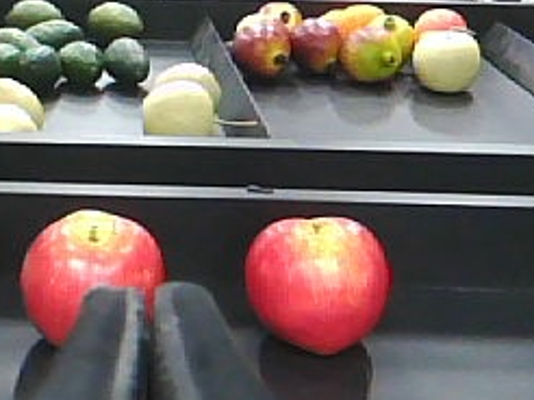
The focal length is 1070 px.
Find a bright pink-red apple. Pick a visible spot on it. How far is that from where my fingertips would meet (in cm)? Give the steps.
Where the fingertips would meet: pixel (145, 364), depth ≈ 12.0 cm
Bright pink-red apple: pixel (315, 270), depth ≈ 70.1 cm
Forward = object depth - fingertip depth = 70.1 - 12.0 = 58.1 cm
Right of the fingertips ≈ 11.2 cm
Down from the fingertips ≈ 8.4 cm
Straight-line distance = √(forward² + right² + down²) = √(58.1² + 11.2² + 8.4²) = 59.8 cm
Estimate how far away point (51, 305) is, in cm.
69.0
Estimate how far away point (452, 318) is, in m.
0.779
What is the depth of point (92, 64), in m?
1.330
